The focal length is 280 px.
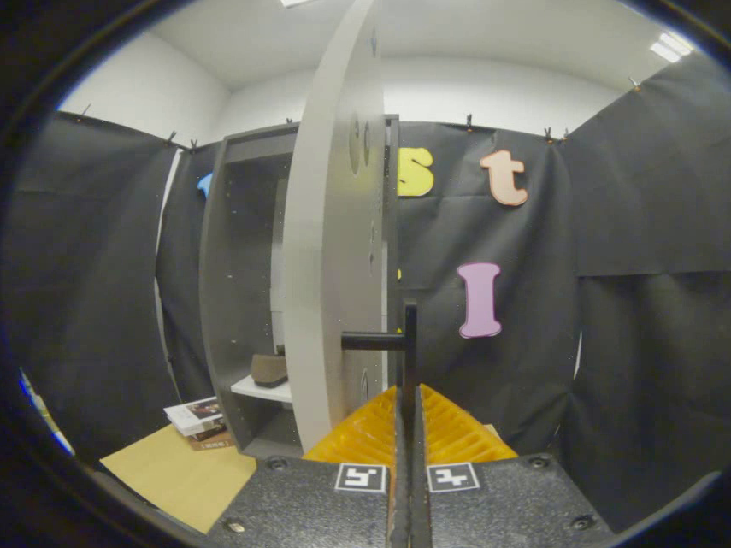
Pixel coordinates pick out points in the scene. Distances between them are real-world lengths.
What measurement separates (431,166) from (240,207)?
63.1 cm

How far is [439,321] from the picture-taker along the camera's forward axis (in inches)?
32.40

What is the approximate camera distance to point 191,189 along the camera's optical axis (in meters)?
1.055

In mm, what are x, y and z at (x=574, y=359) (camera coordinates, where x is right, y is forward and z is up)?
(736, 725, -355)

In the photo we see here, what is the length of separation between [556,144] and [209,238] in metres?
1.251

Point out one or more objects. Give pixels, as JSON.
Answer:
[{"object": "door handle", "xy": [408, 345]}]

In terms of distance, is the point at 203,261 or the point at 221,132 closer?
the point at 203,261

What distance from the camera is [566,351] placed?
726 mm

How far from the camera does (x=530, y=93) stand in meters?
0.925

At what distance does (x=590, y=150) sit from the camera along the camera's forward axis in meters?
0.683

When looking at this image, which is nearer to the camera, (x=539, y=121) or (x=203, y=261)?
(x=203, y=261)

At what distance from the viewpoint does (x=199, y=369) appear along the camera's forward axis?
100.1cm

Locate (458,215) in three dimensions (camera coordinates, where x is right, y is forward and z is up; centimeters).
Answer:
(29.4, 82.9, 22.0)

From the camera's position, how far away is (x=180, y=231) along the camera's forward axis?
104.0 centimetres

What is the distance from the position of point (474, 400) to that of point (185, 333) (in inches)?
47.77

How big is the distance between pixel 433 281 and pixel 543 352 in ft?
1.558

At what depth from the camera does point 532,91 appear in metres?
0.924

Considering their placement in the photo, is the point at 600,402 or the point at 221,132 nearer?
the point at 600,402
